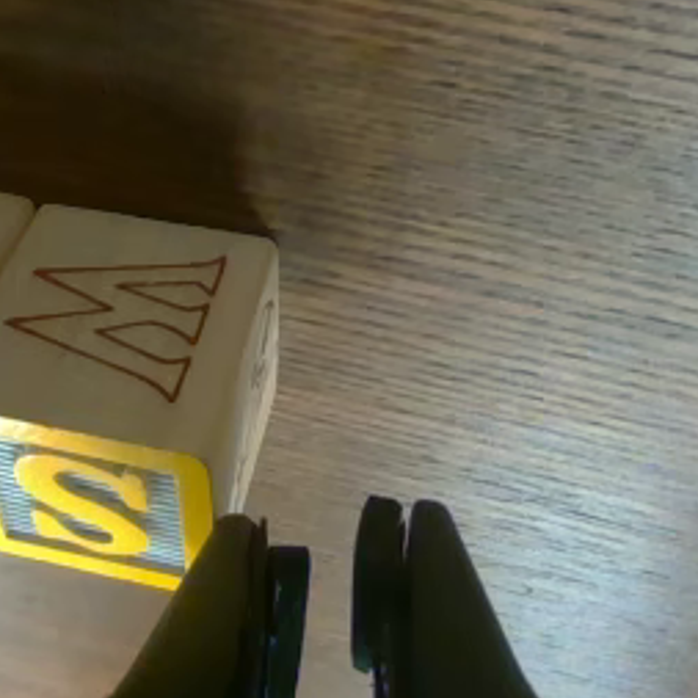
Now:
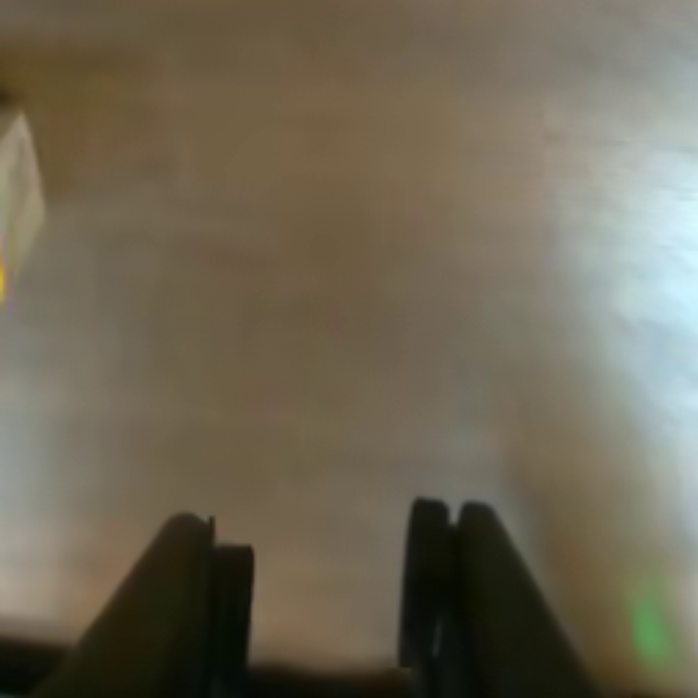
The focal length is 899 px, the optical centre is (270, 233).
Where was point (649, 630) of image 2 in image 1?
out of view
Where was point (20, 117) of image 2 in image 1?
[264, 273]
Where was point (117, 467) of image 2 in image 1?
hidden
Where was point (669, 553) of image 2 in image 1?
out of view
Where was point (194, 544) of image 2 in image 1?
on the gripper
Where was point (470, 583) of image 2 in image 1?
on the gripper
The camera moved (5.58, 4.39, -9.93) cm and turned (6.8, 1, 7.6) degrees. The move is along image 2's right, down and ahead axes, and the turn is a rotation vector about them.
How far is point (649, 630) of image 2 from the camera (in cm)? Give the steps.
In image 1: out of view, so can't triangulate
Estimated depth ≈ 29.8 cm
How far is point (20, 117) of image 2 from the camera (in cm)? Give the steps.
In image 1: (264, 273)
Lens distortion: small
Corrected for the turn = (264, 273) rotated by (-6.8, -1, -7.6) degrees = (261, 382)
Disparity in y = 382 − 117 = 265 px
Pixels from centre = 382 − 233 = 149 px
Depth = (focal length × move down − pixels from centre × move ahead) / disparity = (899 × 4.39 − 149 × (-9.93)) / 265 = (3946.61 − (-1479.57)) / 265 = 5426.18 / 265 = 20.5 cm
